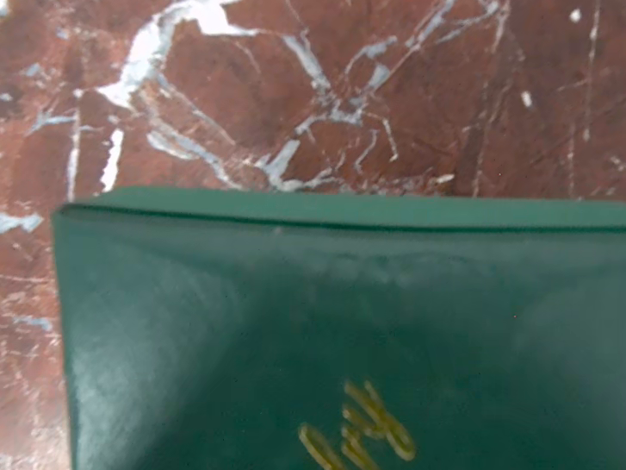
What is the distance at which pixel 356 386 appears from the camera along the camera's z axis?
75 millimetres

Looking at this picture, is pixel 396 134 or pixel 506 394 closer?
pixel 506 394

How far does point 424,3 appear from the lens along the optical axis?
0.126 metres

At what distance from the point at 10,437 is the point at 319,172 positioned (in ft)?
0.344

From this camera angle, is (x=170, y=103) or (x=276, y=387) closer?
(x=276, y=387)

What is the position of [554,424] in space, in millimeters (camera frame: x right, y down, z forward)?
(31, 23, 73)

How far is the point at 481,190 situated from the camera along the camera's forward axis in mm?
129

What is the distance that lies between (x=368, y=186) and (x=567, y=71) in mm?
49

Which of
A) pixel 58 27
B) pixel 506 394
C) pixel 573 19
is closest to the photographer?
pixel 506 394

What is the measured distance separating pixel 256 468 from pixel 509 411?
1.34 inches

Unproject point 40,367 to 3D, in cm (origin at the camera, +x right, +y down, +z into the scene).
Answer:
(-6.9, 3.2, 15.4)

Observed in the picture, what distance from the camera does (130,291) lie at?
7.8 cm

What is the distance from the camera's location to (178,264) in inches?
3.02

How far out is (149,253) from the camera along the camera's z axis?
3.03 inches

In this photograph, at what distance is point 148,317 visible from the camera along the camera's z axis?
0.078 m

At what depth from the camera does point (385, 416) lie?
0.247 feet

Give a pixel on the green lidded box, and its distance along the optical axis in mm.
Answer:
(350, 293), 74 mm
